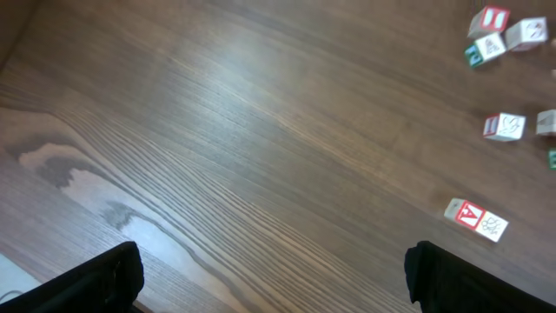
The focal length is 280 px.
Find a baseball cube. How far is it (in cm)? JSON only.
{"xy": [464, 212], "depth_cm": 36.3}
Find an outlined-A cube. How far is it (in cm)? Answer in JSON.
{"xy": [489, 22], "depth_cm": 37.4}
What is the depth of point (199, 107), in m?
0.446
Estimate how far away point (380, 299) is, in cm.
39.9
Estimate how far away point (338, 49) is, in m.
0.426
